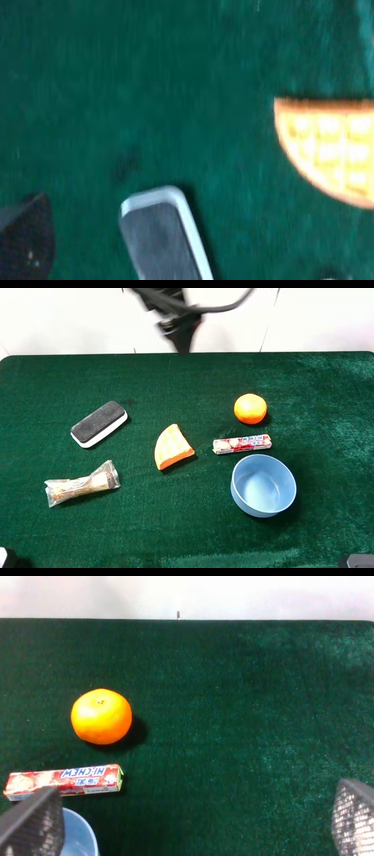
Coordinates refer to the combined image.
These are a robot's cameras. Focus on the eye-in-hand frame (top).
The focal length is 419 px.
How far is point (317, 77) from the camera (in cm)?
35.4
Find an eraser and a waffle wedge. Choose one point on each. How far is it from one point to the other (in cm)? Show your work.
Eraser: at (162, 236), depth ≈ 37.1 cm
Waffle wedge: at (331, 148), depth ≈ 35.0 cm
Gap across the image ≈ 16.3 cm
Depth gap = 37.1 - 35.0 = 2.1 cm
Total distance = sqrt(gap across the image^2 + depth gap^2) = sqrt(16.3^2 + 2.1^2) = 16.4 cm
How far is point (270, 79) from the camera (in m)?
0.363
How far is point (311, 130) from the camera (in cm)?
35.3
